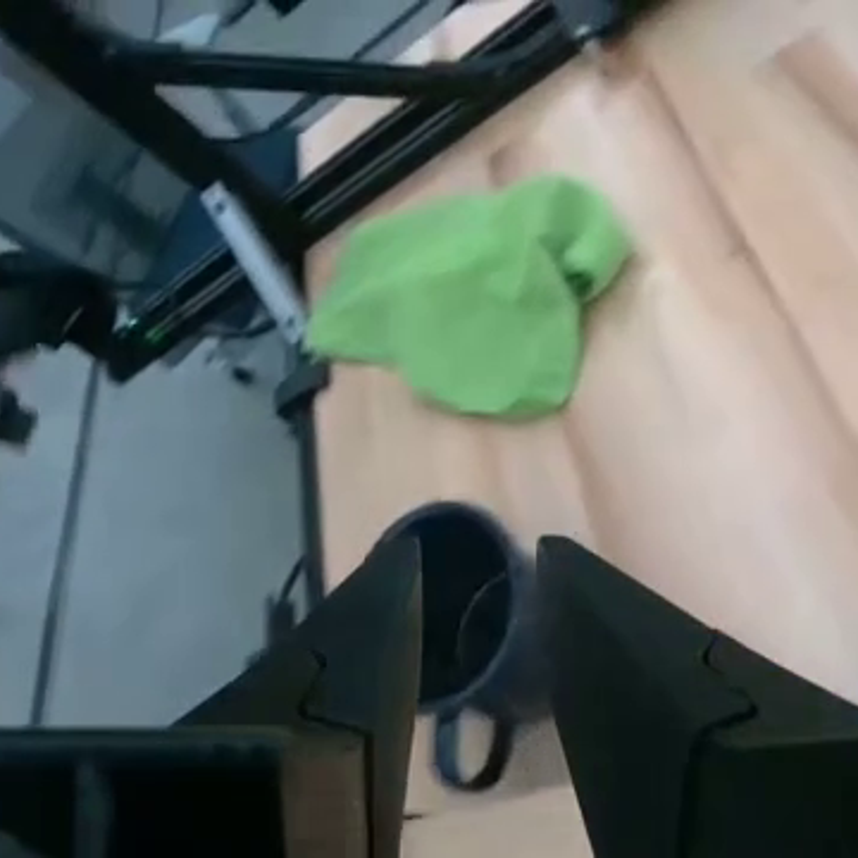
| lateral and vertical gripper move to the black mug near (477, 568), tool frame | right: 21 mm; down: 157 mm |
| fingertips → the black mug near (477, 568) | 310 mm |
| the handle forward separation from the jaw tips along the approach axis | 213 mm |
